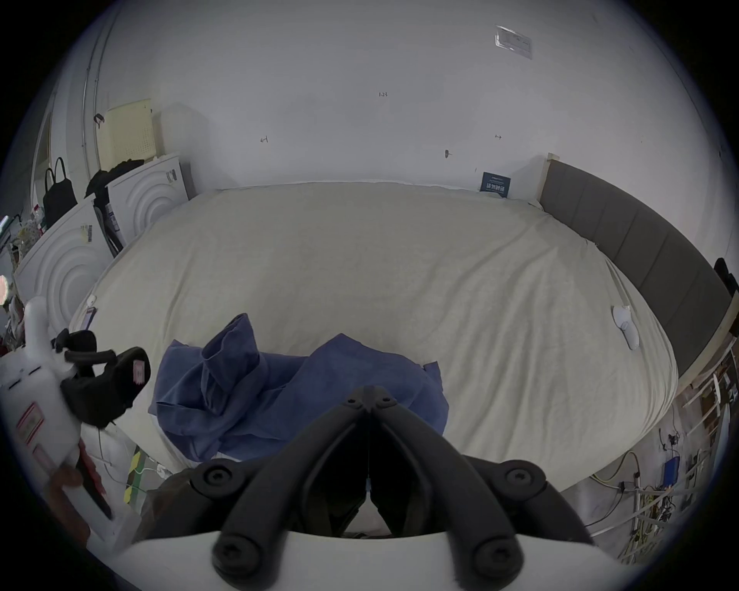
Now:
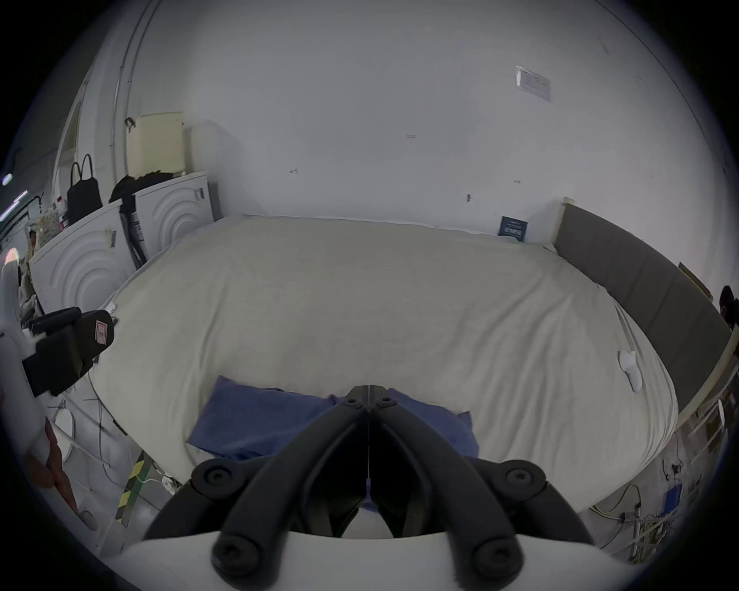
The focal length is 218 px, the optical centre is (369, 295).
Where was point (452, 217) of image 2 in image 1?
[430, 174]
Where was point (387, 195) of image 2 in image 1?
[361, 155]
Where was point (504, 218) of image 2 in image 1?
[485, 174]
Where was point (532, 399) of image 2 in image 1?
[515, 350]
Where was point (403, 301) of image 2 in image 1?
[369, 251]
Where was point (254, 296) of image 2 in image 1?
[219, 261]
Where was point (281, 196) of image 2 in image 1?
[253, 167]
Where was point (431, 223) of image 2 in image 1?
[408, 181]
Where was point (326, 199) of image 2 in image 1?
[298, 165]
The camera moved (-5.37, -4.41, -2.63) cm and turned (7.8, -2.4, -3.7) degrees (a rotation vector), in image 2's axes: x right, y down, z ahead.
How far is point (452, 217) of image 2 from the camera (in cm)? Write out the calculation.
Match in image 1: (430, 174)
Lens distortion: too large to triangulate
Depth by eye ≈ 110.4 cm
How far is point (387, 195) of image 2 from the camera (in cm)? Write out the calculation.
Match in image 1: (361, 155)
Lens distortion: too large to triangulate
Depth by eye ≈ 109.4 cm
